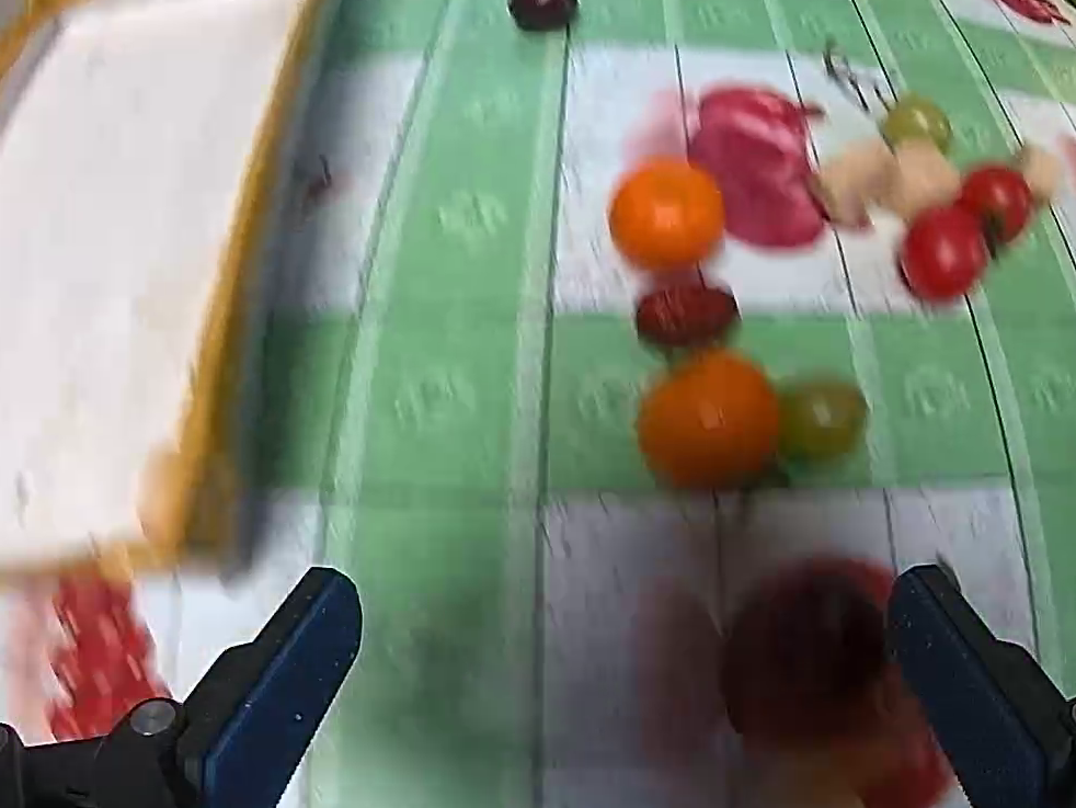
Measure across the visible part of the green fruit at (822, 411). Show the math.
Physical size ≈ 2.1 cm
Opposite edges: (822, 378), (822, 459)
Size in pixels = 459 - 378 = 81 px
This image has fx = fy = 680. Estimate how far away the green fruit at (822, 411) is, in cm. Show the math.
Distance = focal length · physical size / size in pixels = 680 · 2.1 / 81 = 17.6 cm
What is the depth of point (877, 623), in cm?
16.4
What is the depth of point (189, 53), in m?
0.24
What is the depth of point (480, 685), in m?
0.15
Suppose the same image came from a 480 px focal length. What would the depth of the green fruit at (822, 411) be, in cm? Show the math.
Distance = focal length · physical size / size in pixels = 480 · 2.1 / 81 = 12.4 cm
